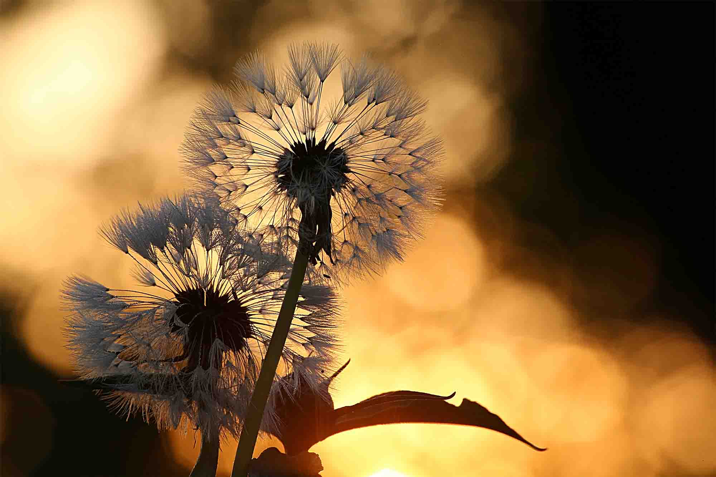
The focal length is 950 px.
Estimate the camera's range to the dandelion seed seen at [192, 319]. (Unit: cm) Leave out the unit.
15.9
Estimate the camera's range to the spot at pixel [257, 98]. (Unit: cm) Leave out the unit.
17.3
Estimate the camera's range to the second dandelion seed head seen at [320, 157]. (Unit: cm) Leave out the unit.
15.8
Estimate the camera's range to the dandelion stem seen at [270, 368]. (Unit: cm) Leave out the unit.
14.6
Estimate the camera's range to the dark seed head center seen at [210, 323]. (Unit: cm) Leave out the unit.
15.9
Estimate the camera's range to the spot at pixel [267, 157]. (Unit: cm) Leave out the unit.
16.5
